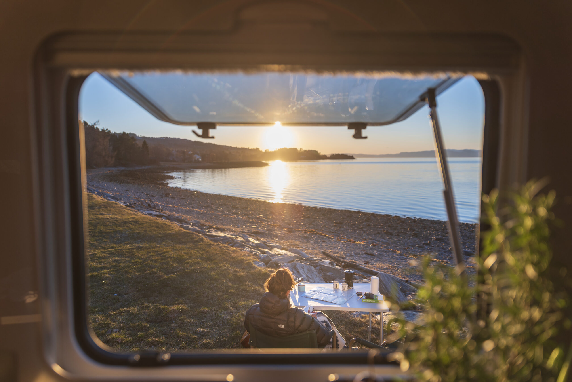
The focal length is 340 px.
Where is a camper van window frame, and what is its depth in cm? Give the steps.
Position in the image: (209, 357)
Edges: (75, 285), (493, 185)
Apparent size = √((493 - 75)² + (285 - 185)²) = 430 px
Actual size ≈ 86.3 cm
Distance from the camera = focal length · actual size / apparent size = 340 · 86.3 / 430 = 68.2 cm
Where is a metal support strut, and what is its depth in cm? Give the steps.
Position in the image: (445, 182)
Edges: (430, 87), (461, 273)
Apparent size = √((461 - 430)² + (273 - 87)²) = 189 px
Actual size ≈ 38.0 cm
Distance from the camera = focal length · actual size / apparent size = 340 · 38.0 / 189 = 68.4 cm
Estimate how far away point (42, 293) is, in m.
0.65
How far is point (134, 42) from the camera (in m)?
0.64
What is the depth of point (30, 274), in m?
0.65
